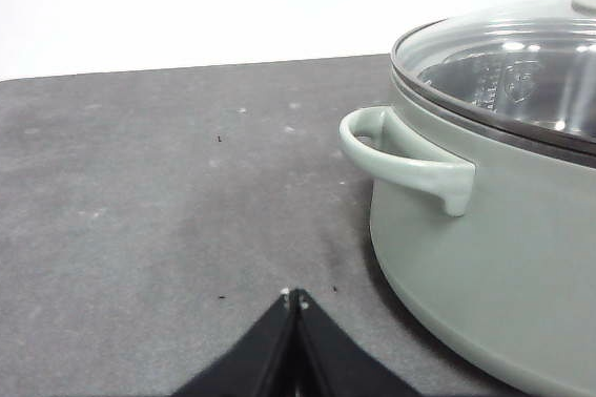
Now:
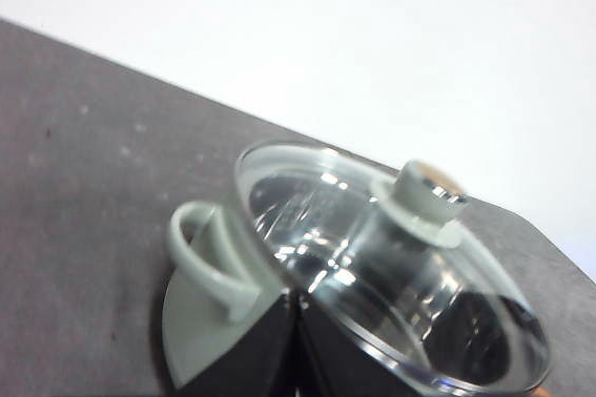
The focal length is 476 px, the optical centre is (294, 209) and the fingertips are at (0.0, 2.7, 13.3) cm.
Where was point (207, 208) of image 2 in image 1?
[376, 111]
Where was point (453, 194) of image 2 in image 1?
out of view
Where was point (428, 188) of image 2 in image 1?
out of view
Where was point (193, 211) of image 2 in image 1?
[362, 117]
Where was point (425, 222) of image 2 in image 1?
out of view
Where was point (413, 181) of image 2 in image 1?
out of view
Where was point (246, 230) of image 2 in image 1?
[429, 104]
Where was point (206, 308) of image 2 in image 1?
[416, 214]
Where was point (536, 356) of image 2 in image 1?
out of view
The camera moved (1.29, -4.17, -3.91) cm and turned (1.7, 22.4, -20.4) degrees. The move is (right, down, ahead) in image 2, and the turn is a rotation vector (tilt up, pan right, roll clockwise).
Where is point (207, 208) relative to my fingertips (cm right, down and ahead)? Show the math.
Match in image 1: (376, 111)
Lens distortion: small
Corrected for the turn = (376, 111) rotated by (-1.7, -22.4, 20.4) degrees = (218, 127)
Disparity in y = 127 - 208 = -81 px
Pixels from centre = 127 - 209 = -82 px
Depth = (focal length · move down - pixels from centre · move ahead) / disparity = (476 · (-4.17) - (-82) · (-3.91)) / (-81) = (-1984.92 - 320.62) / (-81) = -2305.54 / (-81) = 28.5 cm
Right of the camera = (x - centre x) · depth / focal length = (207 - 294) · 28.5 / 476 = -5.2 cm
Down from the camera = (y - centre y) · depth / focal length = (208 - 209) · 28.5 / 476 = -0.1 cm
Offset = (right, down, depth) - fingertips = (-5.2, -0.1, 28.5) - (0.0, 2.7, 13.3) = (-5.2, -2.8, 15.2) cm
Would the fingertips close on that exact spot? no
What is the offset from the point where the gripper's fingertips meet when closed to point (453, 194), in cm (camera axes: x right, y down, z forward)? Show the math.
Match in image 1: out of view, so can't triangulate
Depth ≈ 28.9 cm
Right of the camera = (x - centre x) · depth / focal length = (453 - 294) · 28.9 / 476 = 9.7 cm
Down from the camera = (y - centre y) · depth / focal length = (194 - 209) · 28.9 / 476 = -0.9 cm
Offset = (right, down, depth) - fingertips = (9.7, -0.9, 28.9) - (0.0, 2.7, 13.3) = (9.7, -3.6, 15.6) cm
Would the fingertips close on that exact spot? no
